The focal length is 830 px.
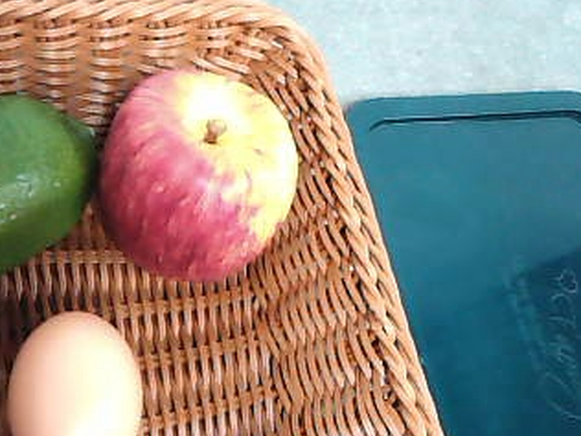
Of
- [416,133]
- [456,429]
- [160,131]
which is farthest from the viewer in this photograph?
[416,133]

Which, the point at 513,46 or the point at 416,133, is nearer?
the point at 416,133

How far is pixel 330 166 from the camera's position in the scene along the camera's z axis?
320mm

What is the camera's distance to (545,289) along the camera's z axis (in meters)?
0.402

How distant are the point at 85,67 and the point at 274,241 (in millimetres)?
101

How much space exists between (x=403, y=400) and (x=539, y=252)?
15.8 cm

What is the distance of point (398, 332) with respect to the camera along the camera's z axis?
297 mm

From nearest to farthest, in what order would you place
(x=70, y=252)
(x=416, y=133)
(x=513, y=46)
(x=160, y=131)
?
(x=160, y=131), (x=70, y=252), (x=416, y=133), (x=513, y=46)

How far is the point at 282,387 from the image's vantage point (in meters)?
0.325

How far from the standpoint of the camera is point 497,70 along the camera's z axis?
1.519ft

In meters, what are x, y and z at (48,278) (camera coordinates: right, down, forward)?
(-0.092, 0.023, 0.316)

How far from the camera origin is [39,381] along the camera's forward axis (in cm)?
26.4

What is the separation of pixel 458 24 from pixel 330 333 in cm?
23.0

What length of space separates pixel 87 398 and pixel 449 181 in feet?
0.725

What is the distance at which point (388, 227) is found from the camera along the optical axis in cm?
38.9

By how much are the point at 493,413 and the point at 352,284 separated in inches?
4.16

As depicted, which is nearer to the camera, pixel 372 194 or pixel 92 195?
pixel 92 195

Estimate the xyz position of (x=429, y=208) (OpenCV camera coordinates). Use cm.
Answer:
(6.6, -0.4, 40.2)

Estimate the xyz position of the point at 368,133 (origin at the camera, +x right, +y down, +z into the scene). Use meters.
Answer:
(0.038, -0.041, 0.410)

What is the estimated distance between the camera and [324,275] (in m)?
0.318

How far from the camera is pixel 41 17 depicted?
306 mm

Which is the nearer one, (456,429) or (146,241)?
(146,241)

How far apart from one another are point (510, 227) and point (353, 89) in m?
0.103
